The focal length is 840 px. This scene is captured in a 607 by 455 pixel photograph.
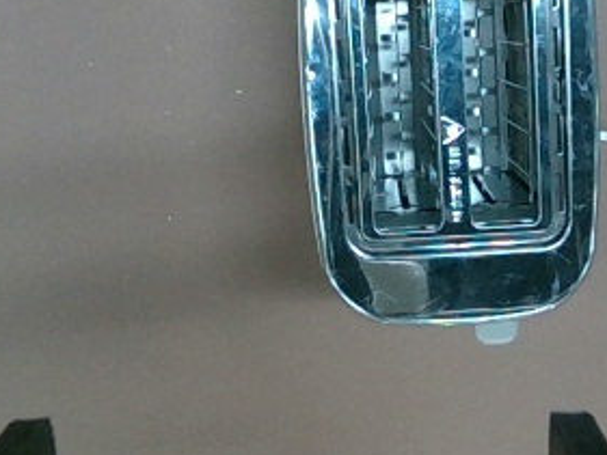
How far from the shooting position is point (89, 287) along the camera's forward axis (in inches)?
26.09

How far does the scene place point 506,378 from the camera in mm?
658

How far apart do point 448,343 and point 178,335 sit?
20.8 centimetres

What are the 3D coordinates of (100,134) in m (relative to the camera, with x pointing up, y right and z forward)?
(0.071, -0.151, 0.633)

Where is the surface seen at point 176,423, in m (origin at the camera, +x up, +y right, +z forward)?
(-0.152, -0.099, 0.687)

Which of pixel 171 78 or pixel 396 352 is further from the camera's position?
pixel 396 352

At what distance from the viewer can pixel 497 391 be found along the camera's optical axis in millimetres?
661

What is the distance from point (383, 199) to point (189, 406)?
270mm

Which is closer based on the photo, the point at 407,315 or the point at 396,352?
the point at 407,315

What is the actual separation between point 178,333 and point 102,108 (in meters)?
0.18

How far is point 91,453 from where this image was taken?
698 millimetres

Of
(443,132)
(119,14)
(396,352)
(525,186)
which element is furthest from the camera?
(396,352)

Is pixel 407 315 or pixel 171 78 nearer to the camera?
pixel 407 315

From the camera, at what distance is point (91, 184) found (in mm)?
642

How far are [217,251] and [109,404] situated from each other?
15.2cm

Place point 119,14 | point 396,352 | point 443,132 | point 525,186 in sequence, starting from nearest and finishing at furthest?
point 443,132 < point 525,186 < point 119,14 < point 396,352

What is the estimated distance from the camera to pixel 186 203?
0.64 meters

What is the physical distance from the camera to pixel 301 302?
2.147ft

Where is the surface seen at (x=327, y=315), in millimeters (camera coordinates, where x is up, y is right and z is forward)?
(-66, 19, 656)

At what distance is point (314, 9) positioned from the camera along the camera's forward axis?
42.7cm

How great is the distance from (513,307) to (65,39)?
378 millimetres

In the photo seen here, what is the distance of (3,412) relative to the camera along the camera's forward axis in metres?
0.69
